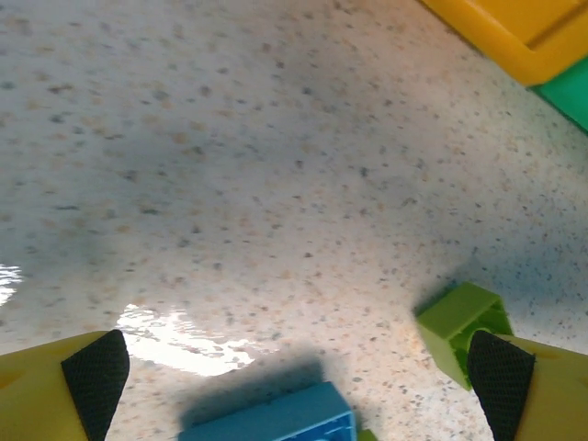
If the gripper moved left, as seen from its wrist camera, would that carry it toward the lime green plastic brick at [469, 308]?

No

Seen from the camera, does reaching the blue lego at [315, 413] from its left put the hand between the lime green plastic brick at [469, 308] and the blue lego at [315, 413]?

No

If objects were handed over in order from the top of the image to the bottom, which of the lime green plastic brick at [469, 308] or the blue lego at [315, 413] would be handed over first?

The lime green plastic brick

